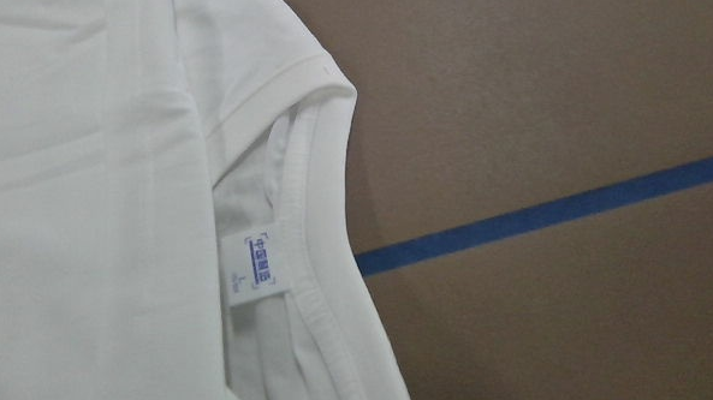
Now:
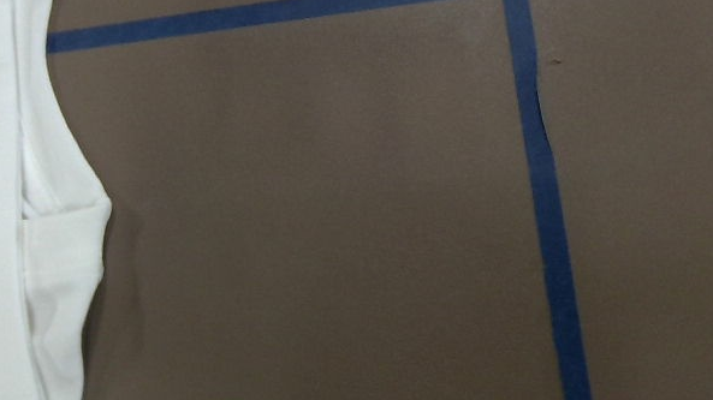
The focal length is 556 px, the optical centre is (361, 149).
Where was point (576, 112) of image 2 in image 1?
out of view
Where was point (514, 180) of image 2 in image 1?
out of view
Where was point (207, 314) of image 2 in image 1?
out of view
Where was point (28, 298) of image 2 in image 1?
out of view
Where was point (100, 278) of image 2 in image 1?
out of view
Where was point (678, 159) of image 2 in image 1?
out of view
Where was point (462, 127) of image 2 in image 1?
out of view
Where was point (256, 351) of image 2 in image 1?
out of view
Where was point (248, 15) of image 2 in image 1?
[657, 185]
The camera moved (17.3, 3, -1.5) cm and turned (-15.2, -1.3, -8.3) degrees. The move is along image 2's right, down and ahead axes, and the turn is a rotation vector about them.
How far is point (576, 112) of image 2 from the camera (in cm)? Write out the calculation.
Match in image 1: out of view, so can't triangulate
Depth ≈ 20.9 cm
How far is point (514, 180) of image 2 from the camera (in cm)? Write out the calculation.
Match in image 1: out of view, so can't triangulate
Depth ≈ 20.7 cm
